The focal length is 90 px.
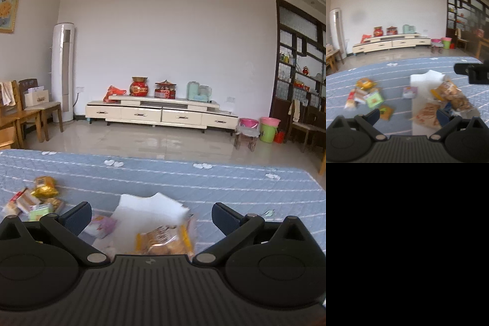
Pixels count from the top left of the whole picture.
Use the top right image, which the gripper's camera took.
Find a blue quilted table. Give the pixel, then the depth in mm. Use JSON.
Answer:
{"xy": [478, 90], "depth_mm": 342}

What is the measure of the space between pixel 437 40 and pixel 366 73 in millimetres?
2598

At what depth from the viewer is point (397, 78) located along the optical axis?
423 millimetres

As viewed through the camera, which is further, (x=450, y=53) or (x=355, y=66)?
(x=450, y=53)

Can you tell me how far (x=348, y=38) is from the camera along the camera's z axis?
2215 mm

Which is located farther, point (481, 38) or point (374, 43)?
point (374, 43)

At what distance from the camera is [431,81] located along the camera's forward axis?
39.2cm

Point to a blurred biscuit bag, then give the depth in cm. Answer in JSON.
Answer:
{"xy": [454, 96], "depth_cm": 24.6}

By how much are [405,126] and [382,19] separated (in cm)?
276.5

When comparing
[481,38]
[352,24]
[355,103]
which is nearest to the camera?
[355,103]

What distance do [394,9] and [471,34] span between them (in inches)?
101.65

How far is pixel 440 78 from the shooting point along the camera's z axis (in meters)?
0.39

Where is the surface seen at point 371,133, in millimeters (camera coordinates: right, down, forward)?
(-28, 40, 60)

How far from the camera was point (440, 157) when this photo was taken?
0.04 m

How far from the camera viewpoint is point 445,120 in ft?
0.32

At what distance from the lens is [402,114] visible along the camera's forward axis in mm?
264

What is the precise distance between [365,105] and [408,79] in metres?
0.21

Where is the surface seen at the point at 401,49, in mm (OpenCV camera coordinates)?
(-172, -930, 2594)

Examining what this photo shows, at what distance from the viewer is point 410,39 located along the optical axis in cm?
242.1
